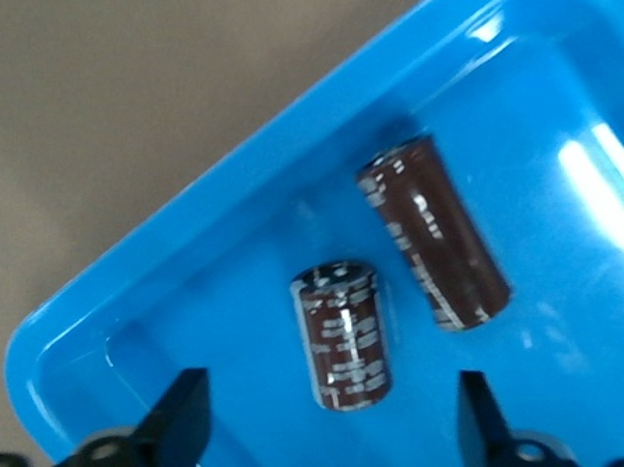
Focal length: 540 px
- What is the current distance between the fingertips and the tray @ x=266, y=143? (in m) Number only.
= 0.083
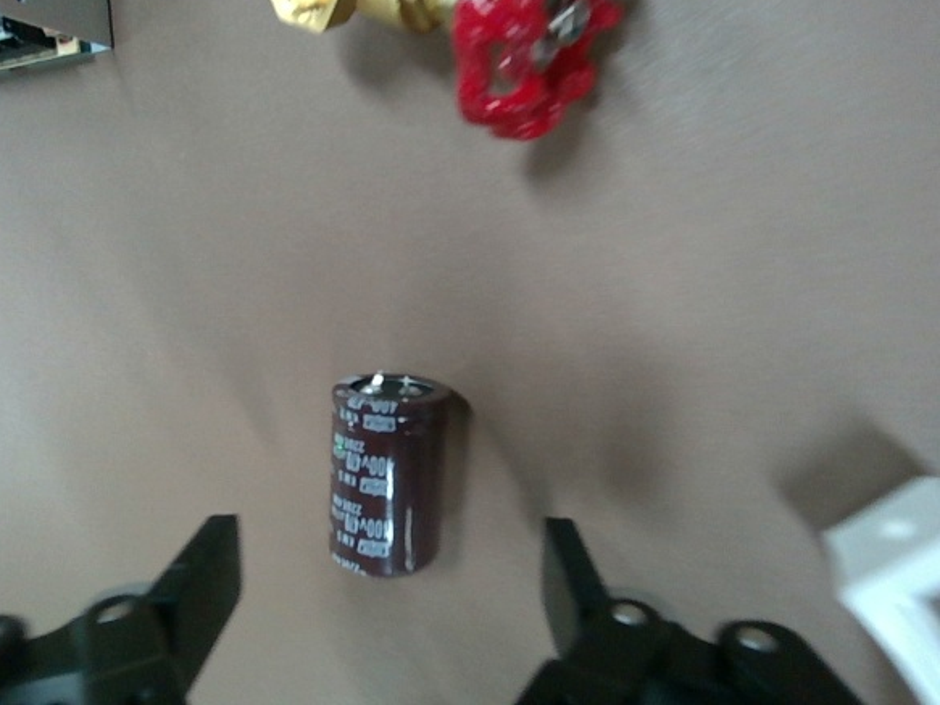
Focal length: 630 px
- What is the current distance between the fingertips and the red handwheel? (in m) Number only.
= 0.130
